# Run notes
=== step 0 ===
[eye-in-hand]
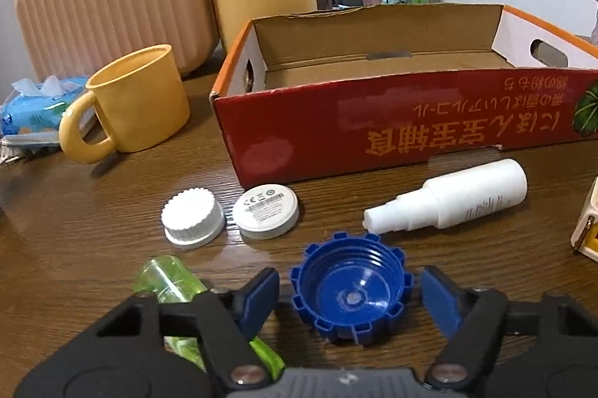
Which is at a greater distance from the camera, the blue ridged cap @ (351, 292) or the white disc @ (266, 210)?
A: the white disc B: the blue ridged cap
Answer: A: the white disc
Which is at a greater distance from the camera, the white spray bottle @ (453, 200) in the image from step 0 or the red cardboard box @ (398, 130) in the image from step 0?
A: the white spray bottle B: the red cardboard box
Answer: B: the red cardboard box
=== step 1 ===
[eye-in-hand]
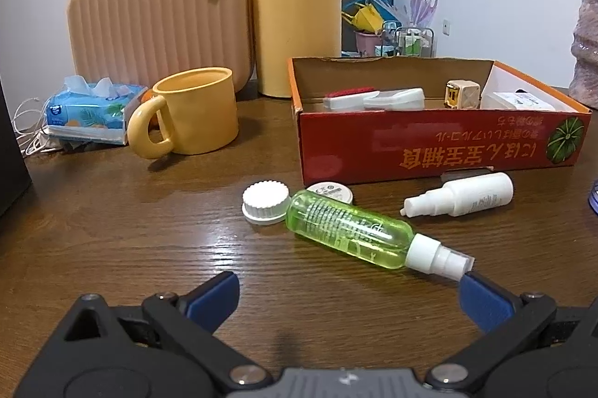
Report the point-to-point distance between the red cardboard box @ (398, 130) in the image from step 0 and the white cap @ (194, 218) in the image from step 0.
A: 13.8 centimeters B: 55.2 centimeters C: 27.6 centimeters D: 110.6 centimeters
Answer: A: 13.8 centimeters
